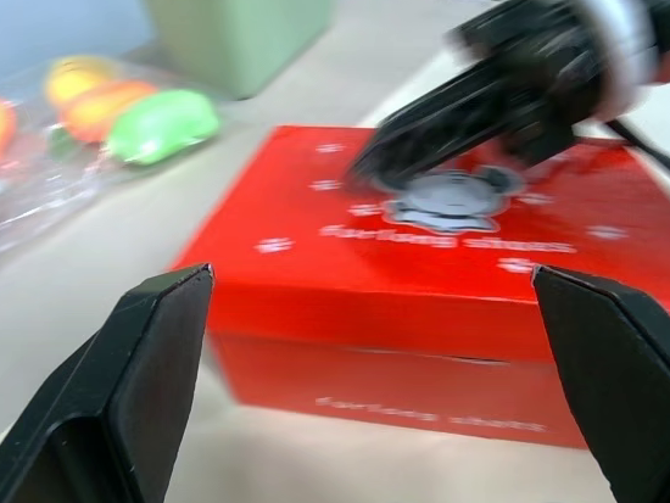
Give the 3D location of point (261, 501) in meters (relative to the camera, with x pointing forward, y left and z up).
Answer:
(0.198, 0.031, -0.104)

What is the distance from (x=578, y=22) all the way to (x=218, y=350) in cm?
17.9

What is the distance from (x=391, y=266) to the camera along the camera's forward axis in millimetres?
174

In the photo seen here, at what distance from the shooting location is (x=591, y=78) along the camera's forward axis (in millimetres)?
163

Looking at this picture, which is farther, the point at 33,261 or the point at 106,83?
the point at 106,83

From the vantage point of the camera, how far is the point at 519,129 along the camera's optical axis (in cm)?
18.3

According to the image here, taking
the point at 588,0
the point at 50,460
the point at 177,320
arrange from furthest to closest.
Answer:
the point at 588,0 → the point at 177,320 → the point at 50,460

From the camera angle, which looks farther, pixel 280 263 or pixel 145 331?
pixel 280 263

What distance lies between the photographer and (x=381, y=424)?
0.221 metres

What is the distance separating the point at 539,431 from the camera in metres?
0.201

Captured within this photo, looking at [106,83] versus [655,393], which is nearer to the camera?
[655,393]

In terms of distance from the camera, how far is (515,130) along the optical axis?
0.184m

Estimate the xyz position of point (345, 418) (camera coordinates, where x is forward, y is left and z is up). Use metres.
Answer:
(0.223, -0.005, -0.078)

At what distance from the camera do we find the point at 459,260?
17.4cm

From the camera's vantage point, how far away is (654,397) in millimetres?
66

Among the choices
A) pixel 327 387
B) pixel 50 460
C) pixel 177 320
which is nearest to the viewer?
pixel 50 460

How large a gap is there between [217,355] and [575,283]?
0.505ft

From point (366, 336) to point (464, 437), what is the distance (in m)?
0.078

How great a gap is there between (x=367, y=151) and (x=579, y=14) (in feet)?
0.289

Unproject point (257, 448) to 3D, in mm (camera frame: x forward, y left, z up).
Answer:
(215, 35, -89)

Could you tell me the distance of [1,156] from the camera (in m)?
0.392

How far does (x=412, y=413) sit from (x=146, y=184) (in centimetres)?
28.6
